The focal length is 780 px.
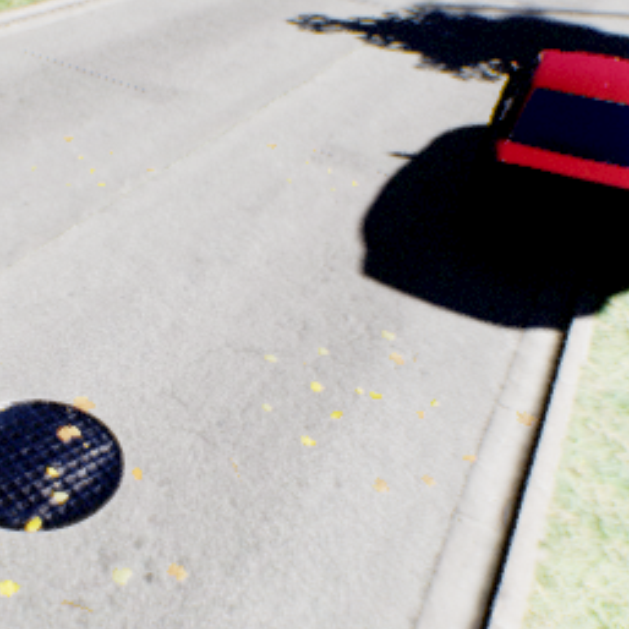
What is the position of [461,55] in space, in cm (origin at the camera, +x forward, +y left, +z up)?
(1484, -247, 462)

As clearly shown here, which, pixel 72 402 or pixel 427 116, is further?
pixel 427 116

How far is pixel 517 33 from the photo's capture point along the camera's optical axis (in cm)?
1705

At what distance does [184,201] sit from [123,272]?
1579 mm

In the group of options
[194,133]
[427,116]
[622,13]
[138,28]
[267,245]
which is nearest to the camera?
[267,245]

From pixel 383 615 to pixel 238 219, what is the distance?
179 inches

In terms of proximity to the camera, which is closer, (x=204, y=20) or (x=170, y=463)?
(x=170, y=463)

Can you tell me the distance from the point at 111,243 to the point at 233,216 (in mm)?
1445

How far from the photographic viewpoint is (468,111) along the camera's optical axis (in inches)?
485

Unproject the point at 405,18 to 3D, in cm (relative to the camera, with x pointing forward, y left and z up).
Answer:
(1635, -164, 587)

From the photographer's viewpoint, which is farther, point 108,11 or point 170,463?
point 108,11

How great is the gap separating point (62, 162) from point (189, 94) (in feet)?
9.63

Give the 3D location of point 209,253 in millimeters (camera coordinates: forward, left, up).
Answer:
(7328, 1033, 571)

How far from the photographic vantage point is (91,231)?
7176mm

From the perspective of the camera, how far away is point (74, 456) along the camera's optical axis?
4.88 meters

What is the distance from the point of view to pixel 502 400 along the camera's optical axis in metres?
6.55

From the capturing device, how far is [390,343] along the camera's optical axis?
22.4 feet

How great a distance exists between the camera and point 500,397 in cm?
656

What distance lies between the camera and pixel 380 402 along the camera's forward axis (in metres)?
6.13

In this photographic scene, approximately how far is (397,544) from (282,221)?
13.3 feet

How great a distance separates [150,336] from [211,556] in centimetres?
212

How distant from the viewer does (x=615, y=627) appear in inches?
188

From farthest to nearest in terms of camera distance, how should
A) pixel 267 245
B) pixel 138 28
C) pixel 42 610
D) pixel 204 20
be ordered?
pixel 204 20, pixel 138 28, pixel 267 245, pixel 42 610
